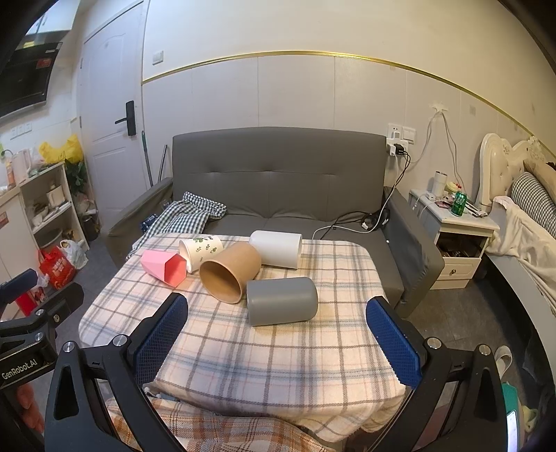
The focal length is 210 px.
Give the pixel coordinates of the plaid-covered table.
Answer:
(278, 348)

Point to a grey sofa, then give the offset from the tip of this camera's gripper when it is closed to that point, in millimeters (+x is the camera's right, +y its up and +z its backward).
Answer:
(278, 181), offset (2, 294, -900)

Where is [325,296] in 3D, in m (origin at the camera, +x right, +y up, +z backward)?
(0.086, -0.112, -0.370)

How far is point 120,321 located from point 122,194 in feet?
5.110

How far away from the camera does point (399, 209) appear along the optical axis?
2.740 feet

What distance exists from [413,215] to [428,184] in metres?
0.463

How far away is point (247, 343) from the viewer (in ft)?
0.936

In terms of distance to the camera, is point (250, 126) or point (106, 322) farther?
point (250, 126)

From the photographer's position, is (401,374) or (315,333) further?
(315,333)

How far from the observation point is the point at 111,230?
739mm

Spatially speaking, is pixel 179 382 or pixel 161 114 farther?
pixel 161 114

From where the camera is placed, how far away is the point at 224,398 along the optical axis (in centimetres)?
20.6

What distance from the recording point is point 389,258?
0.787m

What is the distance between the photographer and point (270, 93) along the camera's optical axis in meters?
0.935

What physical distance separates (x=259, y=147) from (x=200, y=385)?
0.989 m

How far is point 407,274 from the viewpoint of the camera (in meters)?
0.667

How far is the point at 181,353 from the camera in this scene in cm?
25.9

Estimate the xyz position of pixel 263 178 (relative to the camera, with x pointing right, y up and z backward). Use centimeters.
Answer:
(-7.0, 27.4, -103.4)

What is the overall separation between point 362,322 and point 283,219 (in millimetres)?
785
